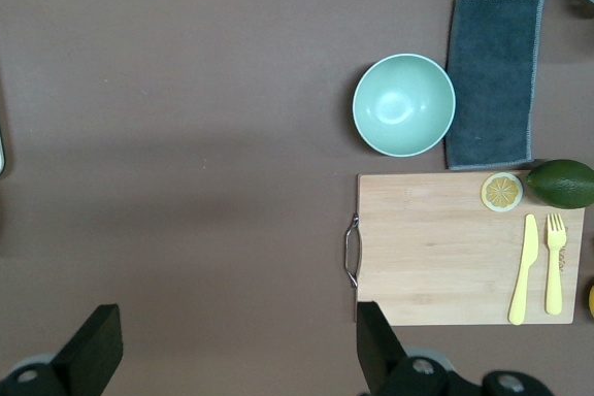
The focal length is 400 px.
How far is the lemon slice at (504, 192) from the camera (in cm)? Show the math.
Physical span ≈ 5.9 cm
Endpoints: (481, 192), (522, 192)
Span in pixels = 522 - 481 = 41 px
Distance = focal length * physical span / span in pixels = 400 * 5.9 / 41 = 57.6 cm
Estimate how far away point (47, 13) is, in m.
0.56
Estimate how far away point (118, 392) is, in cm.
65.3
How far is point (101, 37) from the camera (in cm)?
55.9
